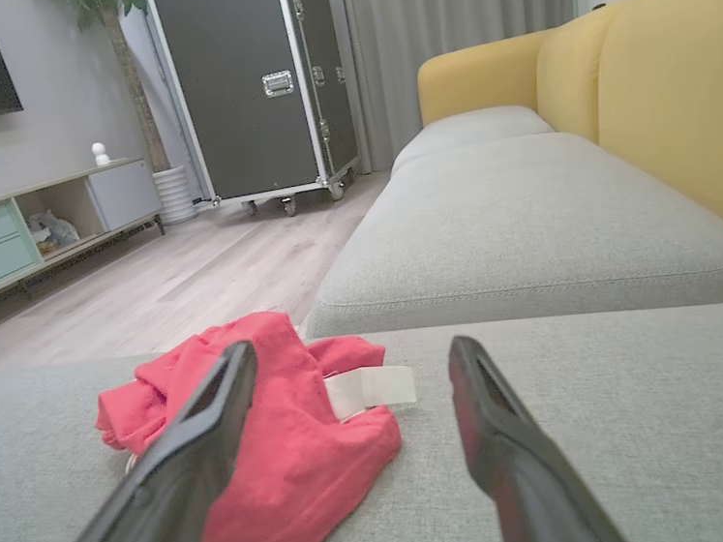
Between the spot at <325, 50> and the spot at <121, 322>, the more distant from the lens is the spot at <325, 50>.
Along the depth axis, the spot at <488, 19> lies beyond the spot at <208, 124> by 0.54 m.
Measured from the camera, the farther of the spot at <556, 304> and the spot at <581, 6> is the spot at <581, 6>.
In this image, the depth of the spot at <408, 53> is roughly 3.35 m.
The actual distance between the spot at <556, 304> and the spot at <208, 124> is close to 2.50 m.
